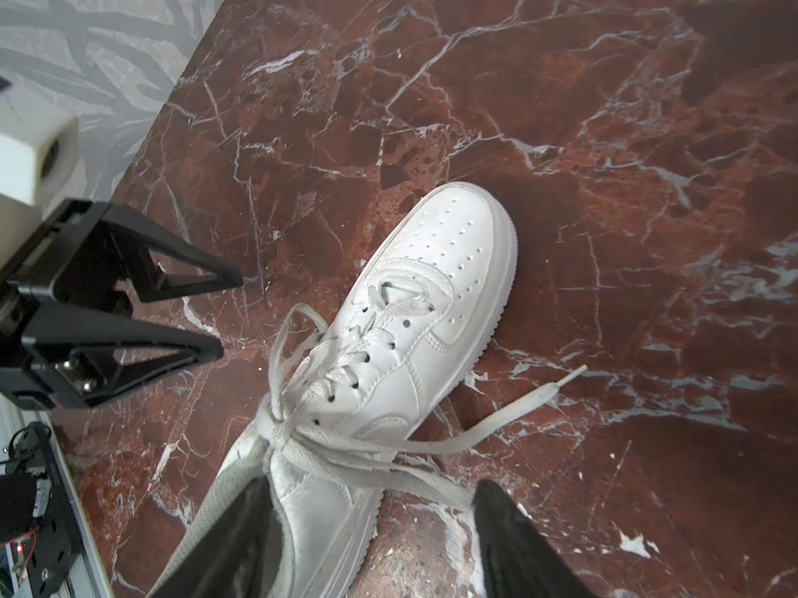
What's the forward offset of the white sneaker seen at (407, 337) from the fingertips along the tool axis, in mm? 83 mm
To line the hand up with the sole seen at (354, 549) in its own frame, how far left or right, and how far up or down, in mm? 6 mm left; 125 mm down
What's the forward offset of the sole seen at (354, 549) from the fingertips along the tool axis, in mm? 55 mm
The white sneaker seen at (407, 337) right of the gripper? Yes
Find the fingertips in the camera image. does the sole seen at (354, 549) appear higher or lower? Lower
